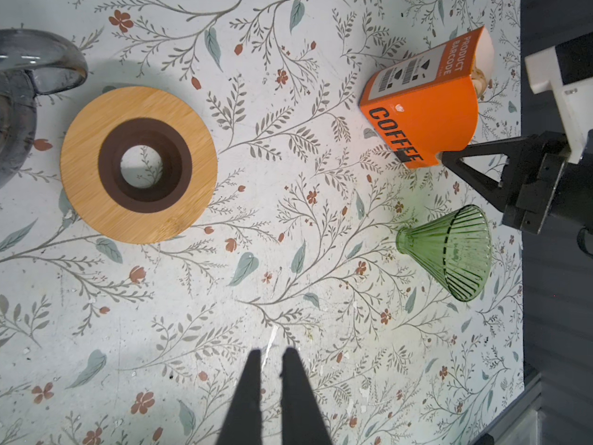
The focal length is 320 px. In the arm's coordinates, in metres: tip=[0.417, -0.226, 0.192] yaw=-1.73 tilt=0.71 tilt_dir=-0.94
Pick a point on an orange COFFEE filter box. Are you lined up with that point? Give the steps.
Orange COFFEE filter box: at (420, 97)
Going straight down, the gripper lands at: (150, 261)
Offset right in the picture: about 0.225 m
Offset up in the picture: about 0.132 m
Picture right, in the arm's axes = (cos(yaw), sin(yaw)) = (cos(-1.73), sin(-1.73)) = (-0.159, -0.987)
Picture up, in the arm's axes = (-sin(yaw), cos(yaw)) = (0.987, -0.159)
Move = offset right * picture right + offset up * picture up = 0.225 * (-0.159, -0.987) + 0.132 * (0.987, -0.159) = (0.095, -0.243) m
Target = tip + move = (0.417, -0.226) + (0.095, -0.243) = (0.512, -0.469) m
Length of the move = sqrt(0.095^2 + (-0.243)^2) = 0.261 m
Lined up (within 0.02 m)? 0.261 >= 0.02, so no
